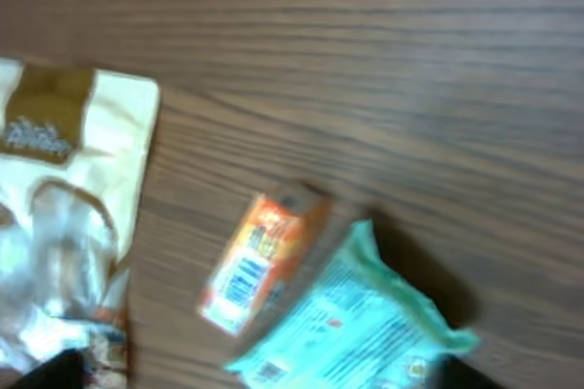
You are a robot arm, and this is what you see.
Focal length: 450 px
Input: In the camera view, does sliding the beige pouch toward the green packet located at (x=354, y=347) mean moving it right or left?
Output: Right
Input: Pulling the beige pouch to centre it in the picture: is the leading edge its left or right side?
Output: Right
